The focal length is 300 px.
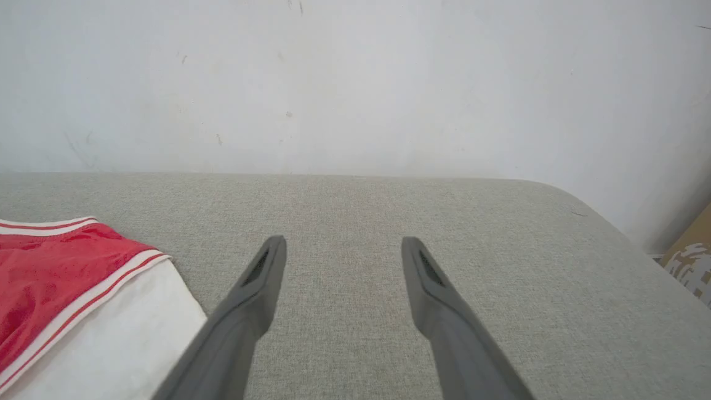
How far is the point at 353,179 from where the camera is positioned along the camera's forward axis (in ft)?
1.387

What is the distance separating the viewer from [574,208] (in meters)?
0.407

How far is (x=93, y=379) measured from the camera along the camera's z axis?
164mm

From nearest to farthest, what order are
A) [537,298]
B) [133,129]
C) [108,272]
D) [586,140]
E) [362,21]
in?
[108,272] < [537,298] < [362,21] < [133,129] < [586,140]

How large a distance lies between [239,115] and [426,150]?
0.330m

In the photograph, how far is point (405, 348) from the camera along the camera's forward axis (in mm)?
205

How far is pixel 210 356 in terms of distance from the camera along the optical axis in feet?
0.208

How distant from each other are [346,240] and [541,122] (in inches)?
17.89

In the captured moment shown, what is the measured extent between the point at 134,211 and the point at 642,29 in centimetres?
74.1

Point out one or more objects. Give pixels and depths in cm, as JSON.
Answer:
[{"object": "pale wall", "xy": [346, 77], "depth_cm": 47.7}]

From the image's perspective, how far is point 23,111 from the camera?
1.515 feet

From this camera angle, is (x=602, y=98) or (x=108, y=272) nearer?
(x=108, y=272)

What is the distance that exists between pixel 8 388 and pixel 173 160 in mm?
441

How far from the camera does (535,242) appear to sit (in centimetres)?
32.4

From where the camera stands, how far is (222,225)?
0.294 meters

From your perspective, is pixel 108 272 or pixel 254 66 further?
pixel 254 66

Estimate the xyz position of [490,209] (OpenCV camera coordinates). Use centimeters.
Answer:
(16.3, 1.1, 37.5)

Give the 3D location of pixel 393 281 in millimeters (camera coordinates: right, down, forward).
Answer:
(30, 68, 252)
